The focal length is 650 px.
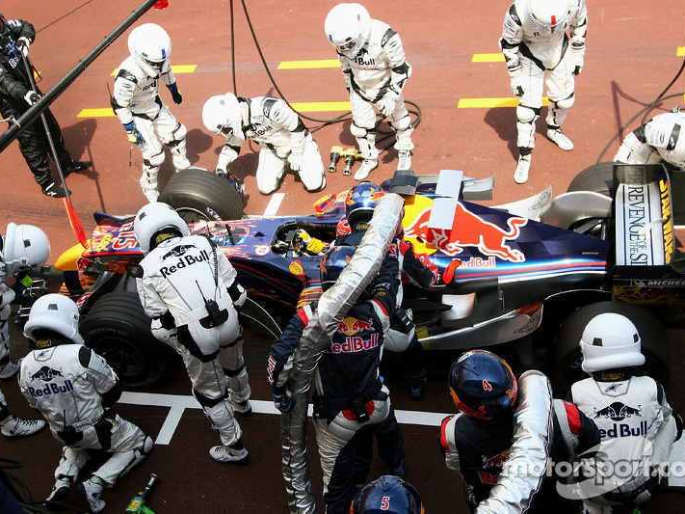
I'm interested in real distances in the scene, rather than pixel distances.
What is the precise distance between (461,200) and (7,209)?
6268 mm

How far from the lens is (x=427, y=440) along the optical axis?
197 inches

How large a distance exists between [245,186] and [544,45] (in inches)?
157

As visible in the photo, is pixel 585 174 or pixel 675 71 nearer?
pixel 585 174

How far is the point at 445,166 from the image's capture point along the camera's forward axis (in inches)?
313

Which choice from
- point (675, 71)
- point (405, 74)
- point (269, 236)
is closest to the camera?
point (269, 236)

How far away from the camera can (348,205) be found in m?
5.07

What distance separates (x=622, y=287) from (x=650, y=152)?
244 cm

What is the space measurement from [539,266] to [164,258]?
2758 millimetres

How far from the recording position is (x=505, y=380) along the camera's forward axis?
308 cm

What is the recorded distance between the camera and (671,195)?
4.90m

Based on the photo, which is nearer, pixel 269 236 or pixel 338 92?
pixel 269 236

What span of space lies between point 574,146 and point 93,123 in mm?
7070

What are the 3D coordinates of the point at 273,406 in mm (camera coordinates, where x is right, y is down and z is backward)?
(-584, 1258, -5485)

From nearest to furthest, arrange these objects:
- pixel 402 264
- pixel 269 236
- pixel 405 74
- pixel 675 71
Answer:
pixel 402 264 → pixel 269 236 → pixel 405 74 → pixel 675 71

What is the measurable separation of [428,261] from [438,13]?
746 cm

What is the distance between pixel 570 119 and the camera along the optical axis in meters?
8.41

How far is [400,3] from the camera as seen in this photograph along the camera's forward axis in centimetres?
1162

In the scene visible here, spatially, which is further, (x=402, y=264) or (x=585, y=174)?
(x=585, y=174)

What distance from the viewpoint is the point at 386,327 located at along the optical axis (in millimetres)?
4058

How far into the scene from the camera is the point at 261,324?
5606 mm

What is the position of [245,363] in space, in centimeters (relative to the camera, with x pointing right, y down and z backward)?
(-89, 97, -599)

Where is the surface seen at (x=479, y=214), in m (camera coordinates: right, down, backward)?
(1.11, -0.34, -5.26)
